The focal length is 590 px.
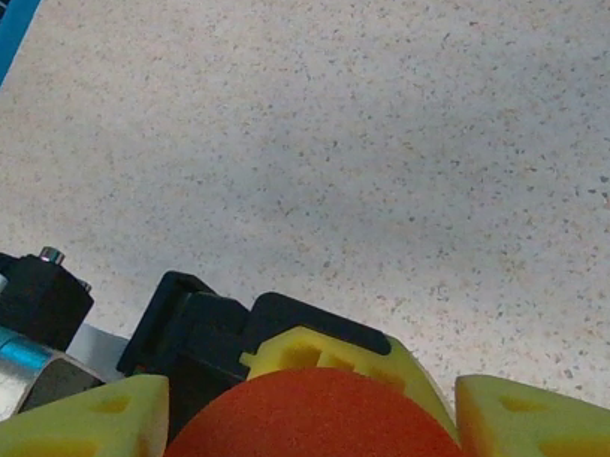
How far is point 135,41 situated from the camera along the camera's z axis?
539 millimetres

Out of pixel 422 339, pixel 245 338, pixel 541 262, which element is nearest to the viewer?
pixel 245 338

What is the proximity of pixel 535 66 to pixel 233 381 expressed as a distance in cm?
28.1

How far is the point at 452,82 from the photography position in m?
0.374

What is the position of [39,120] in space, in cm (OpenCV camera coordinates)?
(-26.6, -10.9, 57.9)

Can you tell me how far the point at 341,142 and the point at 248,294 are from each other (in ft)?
0.404

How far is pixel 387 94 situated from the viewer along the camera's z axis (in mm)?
394

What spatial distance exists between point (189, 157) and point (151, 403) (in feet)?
1.318

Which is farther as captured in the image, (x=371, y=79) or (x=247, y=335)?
(x=371, y=79)

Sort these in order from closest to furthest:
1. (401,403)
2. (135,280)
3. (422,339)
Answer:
(401,403), (422,339), (135,280)

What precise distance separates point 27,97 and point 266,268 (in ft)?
1.193

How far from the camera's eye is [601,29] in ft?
1.100

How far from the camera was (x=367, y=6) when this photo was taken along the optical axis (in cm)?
42.1

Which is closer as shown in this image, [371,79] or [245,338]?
[245,338]

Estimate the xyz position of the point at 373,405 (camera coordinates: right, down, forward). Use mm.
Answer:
(9, 25, 83)

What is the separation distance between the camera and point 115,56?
0.546 m

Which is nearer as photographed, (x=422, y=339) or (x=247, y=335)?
(x=247, y=335)

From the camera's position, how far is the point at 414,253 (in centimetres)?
35.8

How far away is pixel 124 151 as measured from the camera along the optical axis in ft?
1.662

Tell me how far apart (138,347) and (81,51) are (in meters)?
0.486

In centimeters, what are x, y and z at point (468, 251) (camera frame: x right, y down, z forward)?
(9.5, 1.3, 34.3)

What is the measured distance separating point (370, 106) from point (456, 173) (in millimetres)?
81

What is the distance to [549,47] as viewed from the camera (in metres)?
0.348
